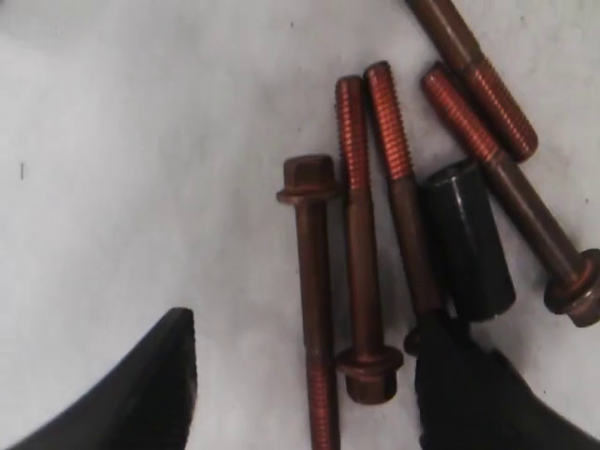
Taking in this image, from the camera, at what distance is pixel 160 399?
0.292 feet

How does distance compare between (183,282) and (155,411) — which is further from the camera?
(183,282)

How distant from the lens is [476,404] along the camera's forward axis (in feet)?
0.273

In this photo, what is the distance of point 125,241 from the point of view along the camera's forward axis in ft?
0.471

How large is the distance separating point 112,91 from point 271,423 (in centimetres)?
11.4

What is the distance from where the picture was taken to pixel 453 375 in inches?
3.65

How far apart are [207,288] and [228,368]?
0.027 m

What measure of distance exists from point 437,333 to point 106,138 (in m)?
0.108

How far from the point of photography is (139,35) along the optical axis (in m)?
0.139

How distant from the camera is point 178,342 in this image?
3.86 inches

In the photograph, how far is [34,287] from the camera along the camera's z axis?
143 mm

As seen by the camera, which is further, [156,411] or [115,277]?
[115,277]

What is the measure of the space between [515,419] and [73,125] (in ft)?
0.442

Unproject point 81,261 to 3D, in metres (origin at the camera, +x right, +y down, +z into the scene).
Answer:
(-0.067, 0.017, 0.143)

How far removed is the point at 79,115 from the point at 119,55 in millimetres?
22

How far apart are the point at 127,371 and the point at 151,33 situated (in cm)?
9.8

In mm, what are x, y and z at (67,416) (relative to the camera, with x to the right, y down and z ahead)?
(-37, 34, 75)

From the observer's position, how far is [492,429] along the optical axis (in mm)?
77

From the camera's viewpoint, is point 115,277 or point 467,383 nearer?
point 467,383

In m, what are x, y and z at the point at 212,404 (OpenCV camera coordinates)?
(-0.028, 0.064, 0.148)

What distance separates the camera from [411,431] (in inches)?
5.83
